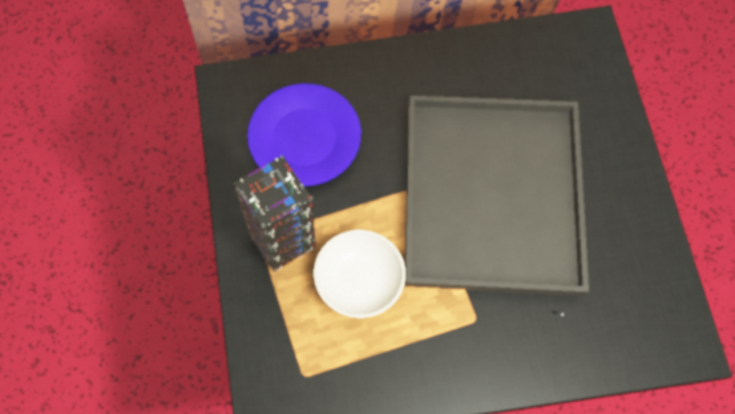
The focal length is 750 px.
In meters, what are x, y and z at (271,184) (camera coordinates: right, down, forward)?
(-0.122, -0.029, 0.956)

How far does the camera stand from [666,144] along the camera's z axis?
1.902m

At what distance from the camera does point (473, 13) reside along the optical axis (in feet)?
5.046

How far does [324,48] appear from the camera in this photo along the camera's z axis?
1.262 meters

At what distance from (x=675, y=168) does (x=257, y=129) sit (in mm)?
1143

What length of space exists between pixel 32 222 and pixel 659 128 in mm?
1544

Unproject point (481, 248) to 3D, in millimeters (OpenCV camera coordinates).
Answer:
(170, 62, 1141)

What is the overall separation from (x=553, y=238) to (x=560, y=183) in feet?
0.303

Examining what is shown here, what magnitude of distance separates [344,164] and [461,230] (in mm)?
205

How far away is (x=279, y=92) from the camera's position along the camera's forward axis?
1212 mm

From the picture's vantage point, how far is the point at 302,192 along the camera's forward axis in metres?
0.954

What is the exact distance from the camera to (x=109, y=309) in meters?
1.687

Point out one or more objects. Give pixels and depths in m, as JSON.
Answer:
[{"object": "bowl", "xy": [359, 273], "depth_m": 1.116}, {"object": "box", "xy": [277, 212], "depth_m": 0.942}, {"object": "tray", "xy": [495, 196], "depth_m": 1.172}, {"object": "plate", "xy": [306, 132], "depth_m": 1.199}]

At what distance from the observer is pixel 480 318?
1.105m

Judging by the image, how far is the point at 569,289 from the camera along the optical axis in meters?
1.102

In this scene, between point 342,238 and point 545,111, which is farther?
point 545,111
